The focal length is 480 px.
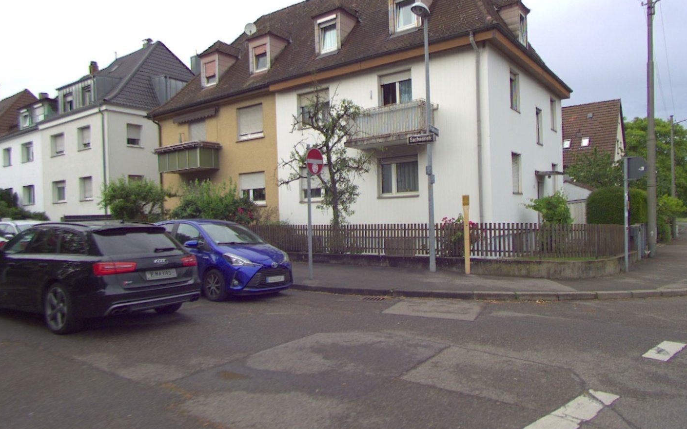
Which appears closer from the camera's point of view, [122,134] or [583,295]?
[583,295]

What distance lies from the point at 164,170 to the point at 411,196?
12.8 metres

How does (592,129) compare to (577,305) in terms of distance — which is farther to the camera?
(592,129)

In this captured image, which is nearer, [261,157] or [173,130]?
[261,157]

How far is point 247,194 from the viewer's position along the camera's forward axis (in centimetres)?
2205

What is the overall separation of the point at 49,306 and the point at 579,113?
46.6 meters

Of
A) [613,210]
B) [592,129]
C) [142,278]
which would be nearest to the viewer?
[142,278]

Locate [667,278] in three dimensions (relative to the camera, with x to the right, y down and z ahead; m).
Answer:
(7.45, 1.41, 11.25)

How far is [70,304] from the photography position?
6199 millimetres

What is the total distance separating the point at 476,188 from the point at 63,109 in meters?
29.8

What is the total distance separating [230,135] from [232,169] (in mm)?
1512

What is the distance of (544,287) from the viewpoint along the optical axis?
9481 millimetres

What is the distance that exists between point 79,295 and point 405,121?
37.8 feet

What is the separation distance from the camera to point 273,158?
20388 mm

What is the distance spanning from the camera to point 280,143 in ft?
66.1

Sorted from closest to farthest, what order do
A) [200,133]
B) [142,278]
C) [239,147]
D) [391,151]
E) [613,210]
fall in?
[142,278]
[391,151]
[613,210]
[239,147]
[200,133]

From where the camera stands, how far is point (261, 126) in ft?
68.8

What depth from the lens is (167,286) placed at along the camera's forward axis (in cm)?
654

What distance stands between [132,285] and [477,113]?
12.0 m

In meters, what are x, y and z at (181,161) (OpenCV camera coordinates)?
(-7.51, -2.37, 22.31)

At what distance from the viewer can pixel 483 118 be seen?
594 inches

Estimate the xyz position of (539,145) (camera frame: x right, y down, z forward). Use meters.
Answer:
(7.77, -2.64, 19.39)

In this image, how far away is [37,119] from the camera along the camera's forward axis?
35.8 metres
